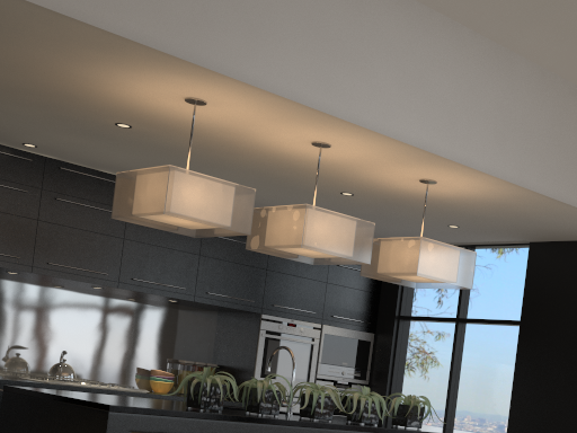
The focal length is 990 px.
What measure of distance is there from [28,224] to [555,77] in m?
3.98

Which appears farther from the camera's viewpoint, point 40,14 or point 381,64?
point 381,64

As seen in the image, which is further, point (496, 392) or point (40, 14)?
point (496, 392)

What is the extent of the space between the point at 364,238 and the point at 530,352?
2963mm

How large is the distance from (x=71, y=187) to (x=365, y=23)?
10.4 feet

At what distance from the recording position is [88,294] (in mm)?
8794

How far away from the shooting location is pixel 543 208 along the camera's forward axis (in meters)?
7.14

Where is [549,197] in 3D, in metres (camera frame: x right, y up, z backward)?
(1.78, 0.14, -6.79)

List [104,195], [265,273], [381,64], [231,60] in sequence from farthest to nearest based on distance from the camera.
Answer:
[265,273]
[104,195]
[381,64]
[231,60]

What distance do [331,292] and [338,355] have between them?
2.02 feet

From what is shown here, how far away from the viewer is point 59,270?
7.91 m

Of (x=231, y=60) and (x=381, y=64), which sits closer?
(x=231, y=60)

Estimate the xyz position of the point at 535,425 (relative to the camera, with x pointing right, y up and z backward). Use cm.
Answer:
(208, -174, -813)

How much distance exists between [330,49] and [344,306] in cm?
443

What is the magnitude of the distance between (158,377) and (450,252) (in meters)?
3.48

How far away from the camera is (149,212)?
535 cm

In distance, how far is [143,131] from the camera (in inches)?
261

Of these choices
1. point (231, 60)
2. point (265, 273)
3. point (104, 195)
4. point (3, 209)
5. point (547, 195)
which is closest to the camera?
point (231, 60)

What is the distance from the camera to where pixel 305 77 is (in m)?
5.49

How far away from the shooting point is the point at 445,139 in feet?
20.2

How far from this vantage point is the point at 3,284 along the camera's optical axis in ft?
27.4

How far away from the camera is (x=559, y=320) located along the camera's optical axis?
8.18 m

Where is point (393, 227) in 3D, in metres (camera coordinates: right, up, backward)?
(0.93, -0.09, -8.87)
